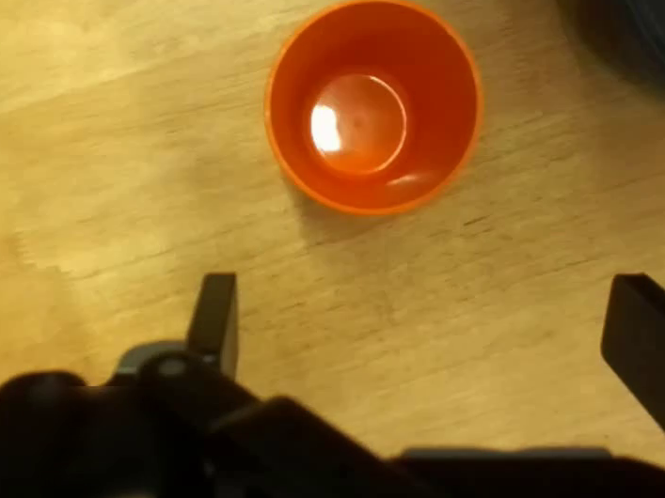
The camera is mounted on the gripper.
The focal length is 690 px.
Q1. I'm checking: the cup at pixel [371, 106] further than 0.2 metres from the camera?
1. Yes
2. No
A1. 1

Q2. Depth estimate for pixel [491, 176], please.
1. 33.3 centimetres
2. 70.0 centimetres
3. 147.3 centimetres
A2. 1

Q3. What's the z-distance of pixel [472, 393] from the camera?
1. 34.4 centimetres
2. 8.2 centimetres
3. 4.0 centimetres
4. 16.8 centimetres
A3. 1

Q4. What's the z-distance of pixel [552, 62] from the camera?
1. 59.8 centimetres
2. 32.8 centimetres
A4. 2

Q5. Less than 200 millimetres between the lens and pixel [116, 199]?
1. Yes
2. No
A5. 2

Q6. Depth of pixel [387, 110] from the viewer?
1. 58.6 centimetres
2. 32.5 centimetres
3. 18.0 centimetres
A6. 2

